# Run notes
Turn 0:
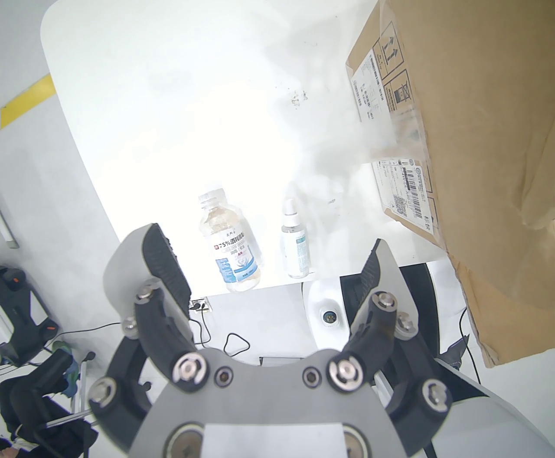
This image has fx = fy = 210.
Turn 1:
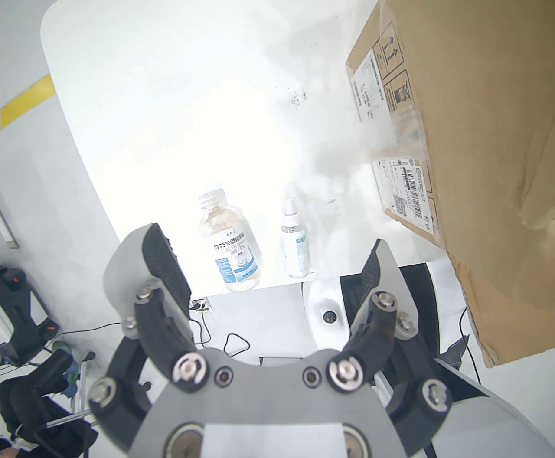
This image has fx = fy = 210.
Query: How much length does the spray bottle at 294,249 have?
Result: about 13.7 centimeters
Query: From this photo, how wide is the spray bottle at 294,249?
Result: about 3.8 centimeters
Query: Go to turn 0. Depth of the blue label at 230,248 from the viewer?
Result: about 33.6 centimeters
